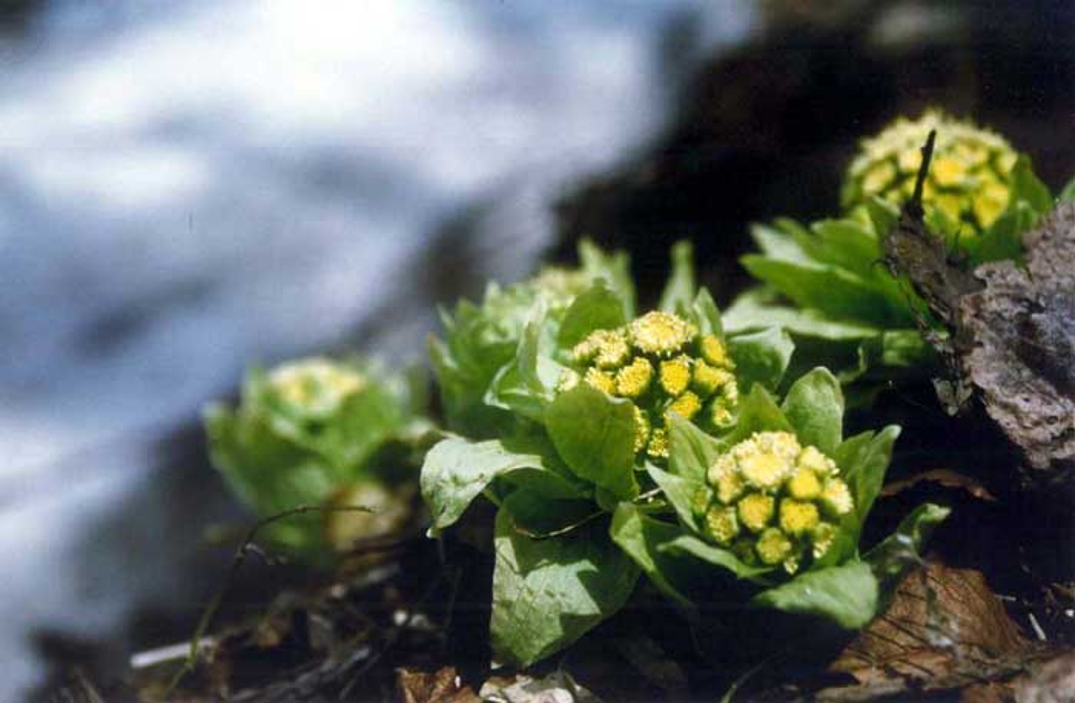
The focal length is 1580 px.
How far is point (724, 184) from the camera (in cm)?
70.4
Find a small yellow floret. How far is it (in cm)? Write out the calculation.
Location: (661, 333)
Endpoints: (631, 333), (696, 332)
Size in the image = sqrt((696 - 631)^2 + (333 - 332)^2) = 65 px
Actual size: about 1.9 cm
Distance from the camera = focal length * actual size / size in the image = 1580 * 1.9 / 65 = 46.2 cm
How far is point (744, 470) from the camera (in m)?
0.430
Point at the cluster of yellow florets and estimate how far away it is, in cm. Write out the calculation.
Location: (659, 375)
Endpoints: (572, 350), (737, 398)
Size in the image = sqrt((737 - 572)^2 + (398 - 350)^2) = 172 px
Actual size: about 5.1 cm
Distance from the camera = focal length * actual size / size in the image = 1580 * 5.1 / 172 = 46.8 cm
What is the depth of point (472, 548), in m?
0.534
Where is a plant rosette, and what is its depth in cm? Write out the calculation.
Location: (590, 447)
Endpoints: (492, 640), (688, 247)
Size in the image = sqrt((688 - 492)^2 + (640 - 247)^2) = 439 px
Actual size: about 13.0 cm
Distance from the camera = focal length * actual size / size in the image = 1580 * 13.0 / 439 = 46.8 cm
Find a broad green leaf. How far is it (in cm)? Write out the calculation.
Location: (826, 290)
Endpoints: (740, 260), (911, 320)
Size in the image = sqrt((911 - 740)^2 + (320 - 260)^2) = 181 px
Actual size: about 6.2 cm
Distance from the camera = focal length * actual size / size in the image = 1580 * 6.2 / 181 = 54.1 cm
